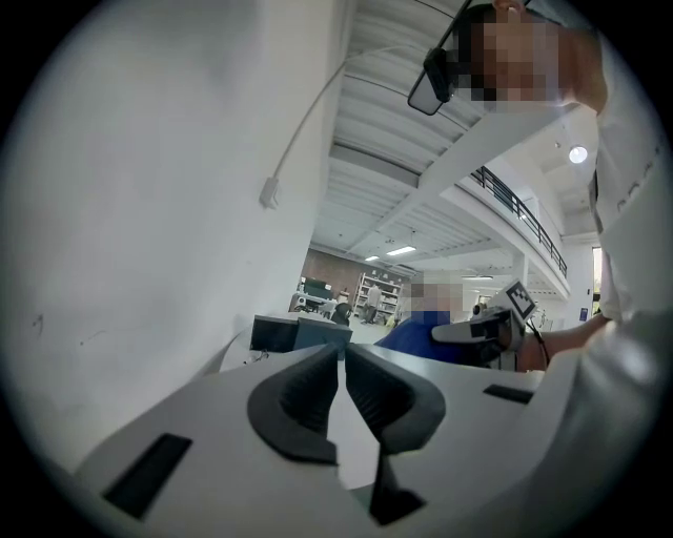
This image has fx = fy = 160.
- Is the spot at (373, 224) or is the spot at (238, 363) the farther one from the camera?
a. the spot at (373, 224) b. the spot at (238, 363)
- a.
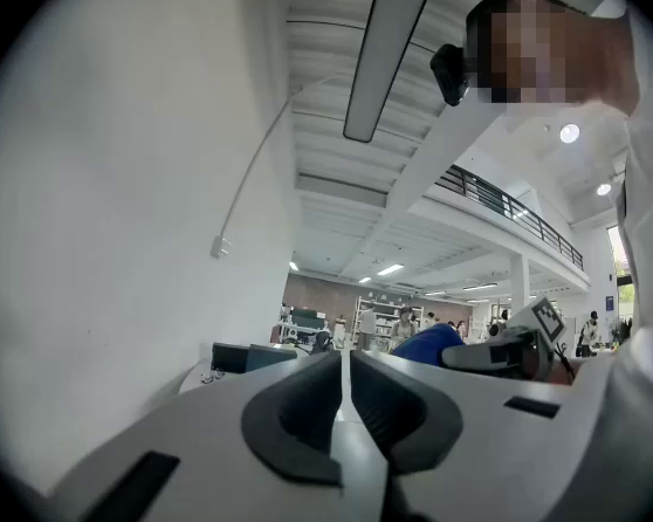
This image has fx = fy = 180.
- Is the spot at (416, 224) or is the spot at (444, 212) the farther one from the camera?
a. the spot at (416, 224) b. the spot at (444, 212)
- a.
